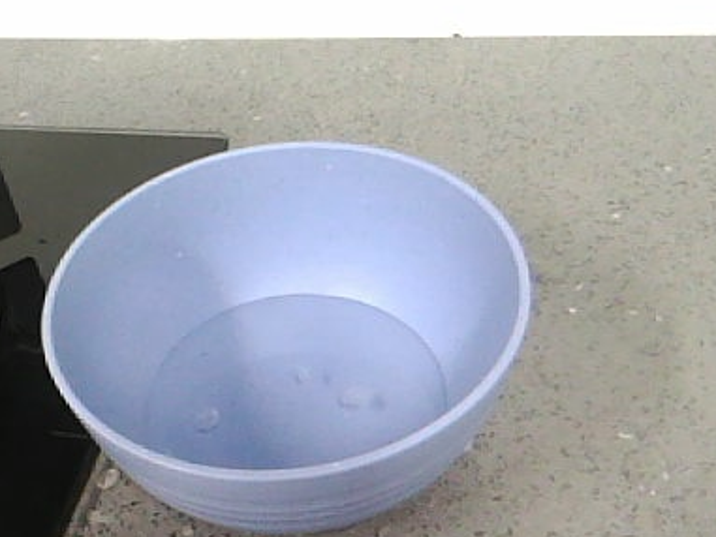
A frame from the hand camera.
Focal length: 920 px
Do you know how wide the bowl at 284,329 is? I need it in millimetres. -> 138 mm
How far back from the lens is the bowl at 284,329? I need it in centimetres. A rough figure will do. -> 35 cm
